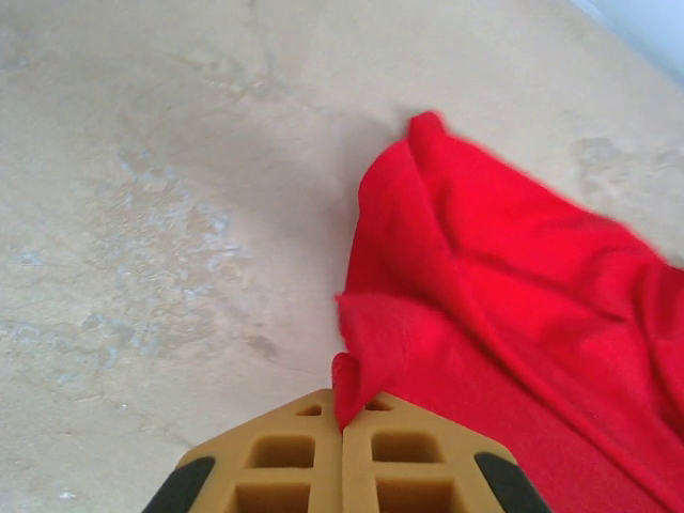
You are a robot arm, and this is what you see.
Query: Can you tell if pixel 503,118 is more than 60 cm away from the camera?
a) Yes
b) No
Result: b) No
Query: Along the viewing direction, how far away is pixel 577,346?
a) 53.2 cm
b) 29.4 cm
Result: b) 29.4 cm
Query: does pixel 420,168 sit closer to the lens than pixel 80,138 does
a) No
b) Yes
Result: a) No
Query: Is pixel 559,189 nearer the camera than pixel 461,346, or is it the reverse?
a) pixel 461,346
b) pixel 559,189
Result: a) pixel 461,346
Query: Estimate the distance from the camera to pixel 579,417.
a) 27.8 cm
b) 46.5 cm
Result: a) 27.8 cm
